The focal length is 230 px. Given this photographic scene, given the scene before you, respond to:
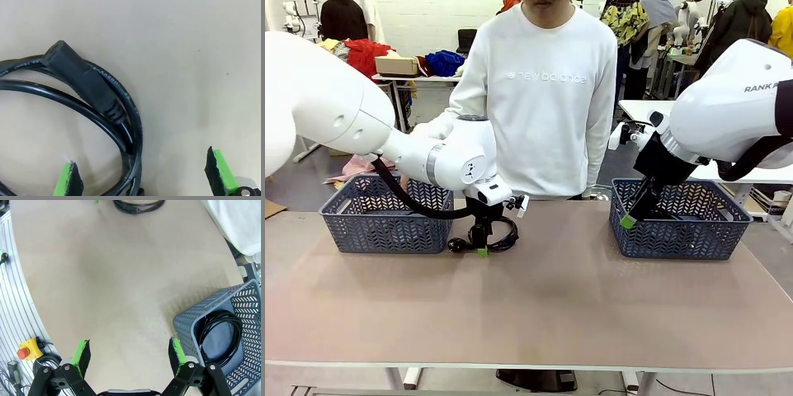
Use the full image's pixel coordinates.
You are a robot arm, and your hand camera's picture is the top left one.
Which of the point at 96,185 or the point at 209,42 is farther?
the point at 96,185

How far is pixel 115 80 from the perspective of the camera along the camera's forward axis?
141 mm

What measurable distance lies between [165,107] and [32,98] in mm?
94

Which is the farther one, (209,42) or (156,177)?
(156,177)

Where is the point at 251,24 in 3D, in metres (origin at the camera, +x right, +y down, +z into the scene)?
(0.080, -0.050, 0.135)

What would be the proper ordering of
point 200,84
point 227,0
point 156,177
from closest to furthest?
point 227,0, point 200,84, point 156,177

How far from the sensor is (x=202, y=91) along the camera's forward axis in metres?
0.152

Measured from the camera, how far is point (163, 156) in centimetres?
17.1

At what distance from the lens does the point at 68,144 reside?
168 mm

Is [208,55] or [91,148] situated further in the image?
[91,148]

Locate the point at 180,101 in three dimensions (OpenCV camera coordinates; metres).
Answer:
(0.034, 0.002, 0.155)

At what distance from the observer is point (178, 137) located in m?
0.165

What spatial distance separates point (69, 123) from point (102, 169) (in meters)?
0.045

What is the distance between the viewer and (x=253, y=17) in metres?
0.133

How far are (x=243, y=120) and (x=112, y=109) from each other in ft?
0.326

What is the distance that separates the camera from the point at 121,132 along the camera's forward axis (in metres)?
0.147

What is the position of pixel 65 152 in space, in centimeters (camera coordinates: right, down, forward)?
(-5.0, 4.1, 17.1)

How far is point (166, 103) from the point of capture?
6.13 inches

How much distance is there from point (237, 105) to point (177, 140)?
52mm

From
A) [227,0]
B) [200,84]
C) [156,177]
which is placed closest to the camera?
[227,0]

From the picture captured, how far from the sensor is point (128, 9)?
0.135 meters

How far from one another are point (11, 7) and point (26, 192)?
15.7 centimetres
